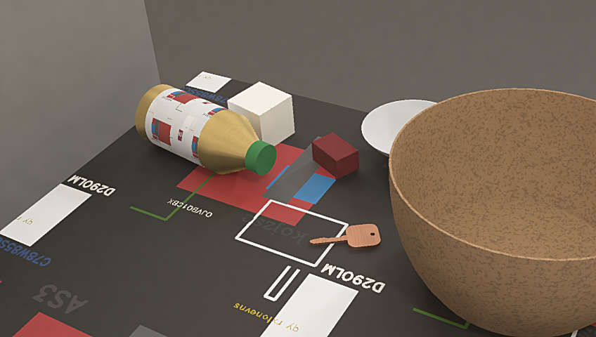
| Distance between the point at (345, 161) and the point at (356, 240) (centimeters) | 9.7 |
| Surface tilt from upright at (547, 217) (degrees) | 90 |
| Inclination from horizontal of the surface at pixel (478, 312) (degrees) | 70 |
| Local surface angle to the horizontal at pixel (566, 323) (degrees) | 69 |
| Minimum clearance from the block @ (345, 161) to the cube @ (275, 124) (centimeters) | 4.6 |
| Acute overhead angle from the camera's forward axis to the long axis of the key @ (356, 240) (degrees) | 88 |
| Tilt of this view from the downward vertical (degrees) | 53 |
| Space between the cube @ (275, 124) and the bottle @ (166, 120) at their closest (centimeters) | 0.7 |
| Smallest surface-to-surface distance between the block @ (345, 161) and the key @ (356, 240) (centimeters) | 7.2 |
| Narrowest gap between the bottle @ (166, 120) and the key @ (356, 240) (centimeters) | 8.8 |
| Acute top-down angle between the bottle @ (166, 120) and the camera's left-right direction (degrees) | 39 |
